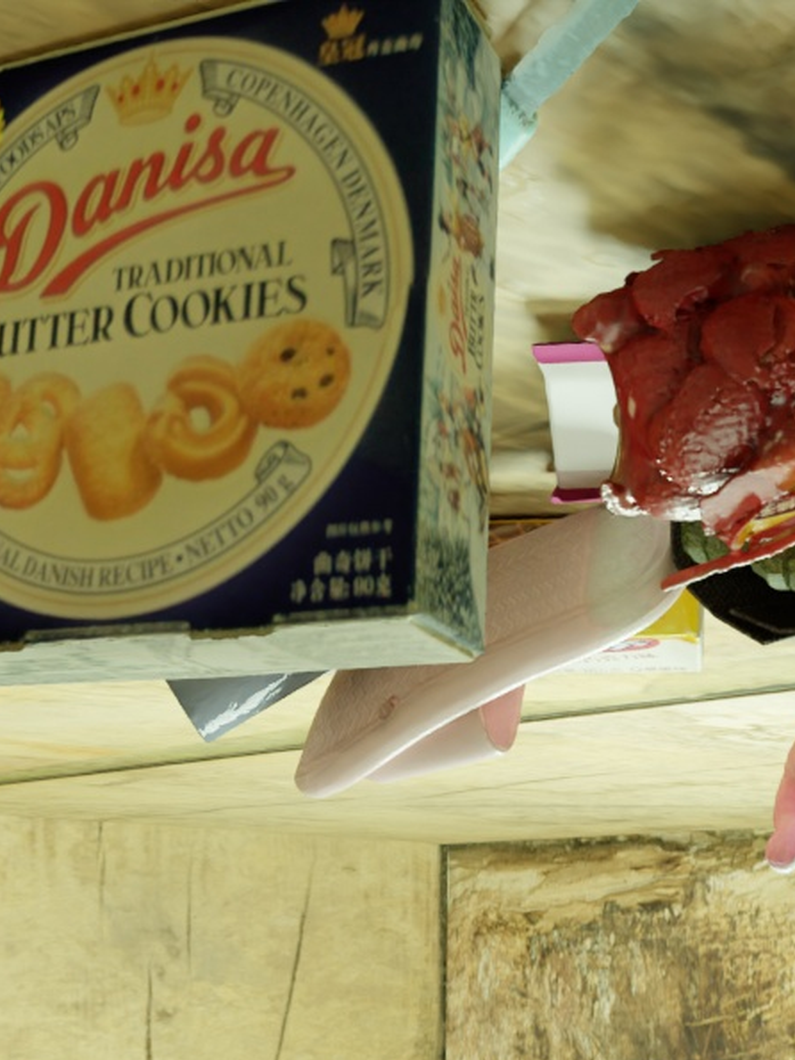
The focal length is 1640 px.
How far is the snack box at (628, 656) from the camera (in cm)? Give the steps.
Endpoints: (490, 547), (703, 664)
Actual span ≈ 12.5 cm
Apparent span = sqrt((703 - 490)^2 + (664 - 547)^2) = 243 px
Depth = focal length * actual span / apparent span = 1640 * 12.5 / 243 = 84.4 cm
